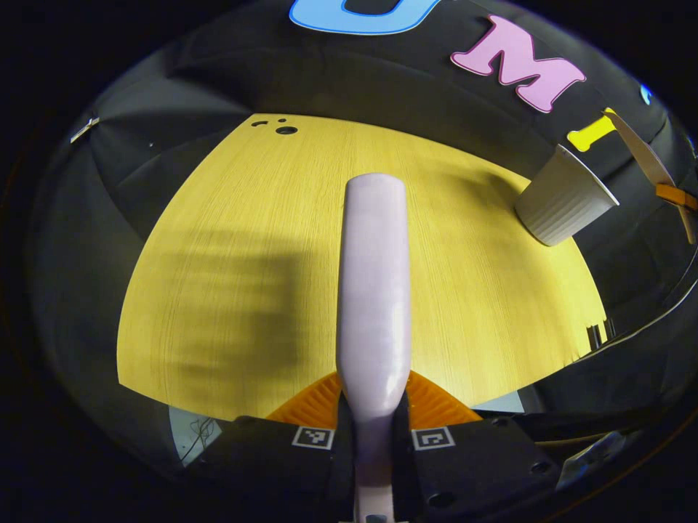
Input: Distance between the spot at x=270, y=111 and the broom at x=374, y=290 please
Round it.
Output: 70 cm
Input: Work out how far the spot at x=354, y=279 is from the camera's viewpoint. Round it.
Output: 11 cm
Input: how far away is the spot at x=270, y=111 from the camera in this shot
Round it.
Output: 52 cm
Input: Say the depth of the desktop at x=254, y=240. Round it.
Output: 29 cm
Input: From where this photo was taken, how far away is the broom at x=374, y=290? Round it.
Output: 11 cm
